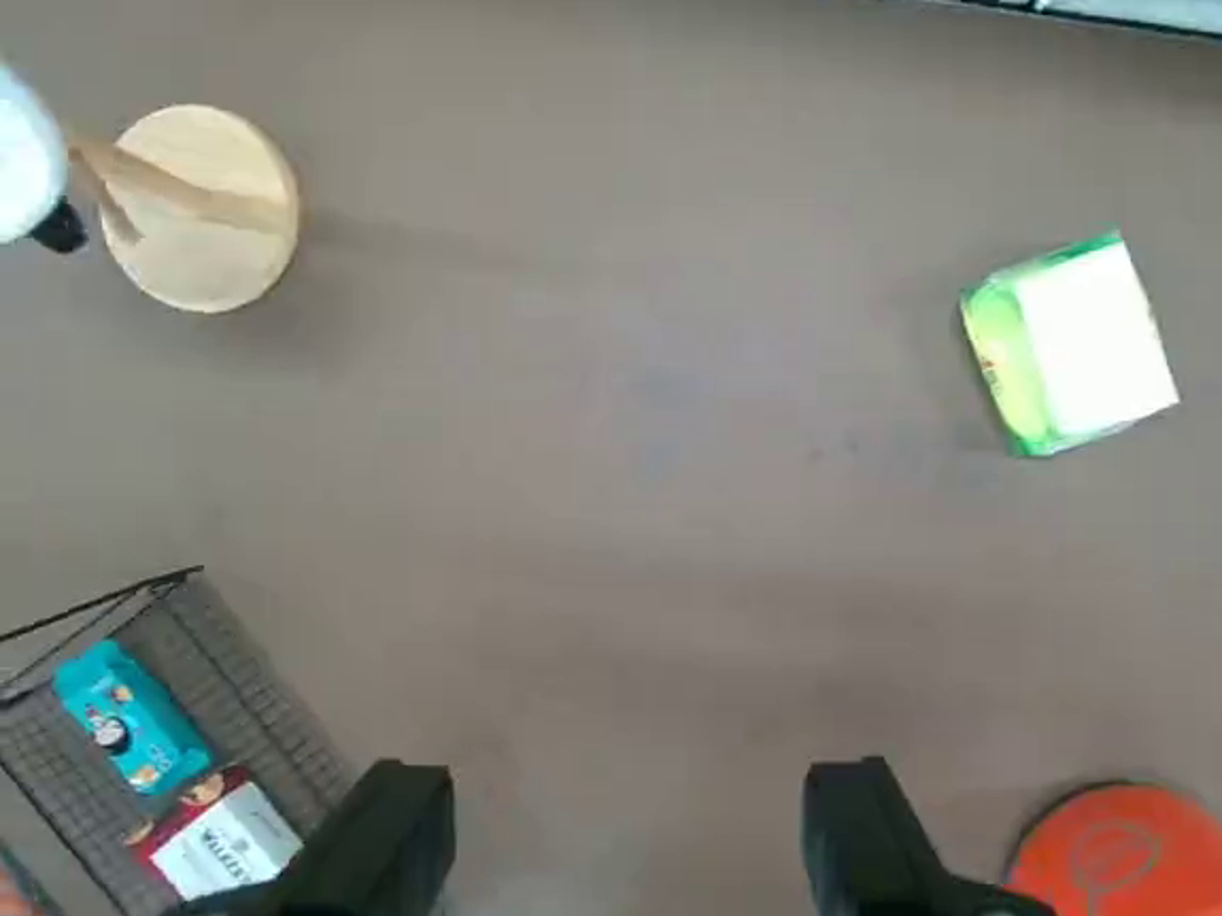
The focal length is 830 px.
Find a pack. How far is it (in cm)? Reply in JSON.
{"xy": [1072, 345], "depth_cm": 54.1}
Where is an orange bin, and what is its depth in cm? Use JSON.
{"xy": [1157, 883], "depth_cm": 51.5}
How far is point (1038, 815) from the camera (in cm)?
64.2
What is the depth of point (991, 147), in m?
0.59
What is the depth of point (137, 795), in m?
0.66
